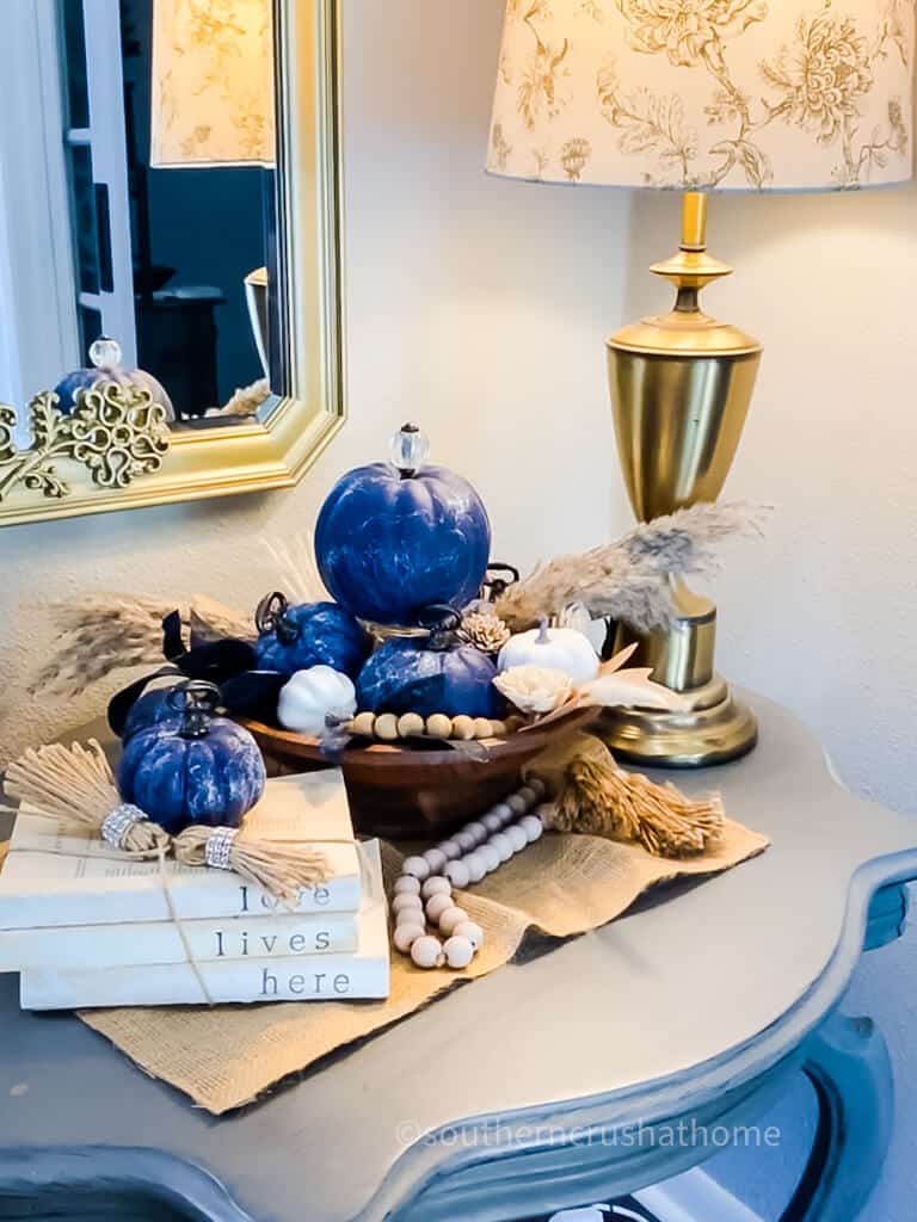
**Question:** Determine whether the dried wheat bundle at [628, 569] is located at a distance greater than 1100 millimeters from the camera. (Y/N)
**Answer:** Y

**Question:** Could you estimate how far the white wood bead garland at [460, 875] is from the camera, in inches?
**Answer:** 62.2 inches

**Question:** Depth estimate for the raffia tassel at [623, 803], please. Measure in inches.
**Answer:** 64.3 inches

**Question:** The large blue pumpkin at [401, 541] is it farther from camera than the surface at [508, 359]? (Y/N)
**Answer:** N

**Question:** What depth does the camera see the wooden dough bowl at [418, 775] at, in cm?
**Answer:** 156.7 centimeters

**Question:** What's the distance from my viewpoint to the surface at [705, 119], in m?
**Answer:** 1.639 meters

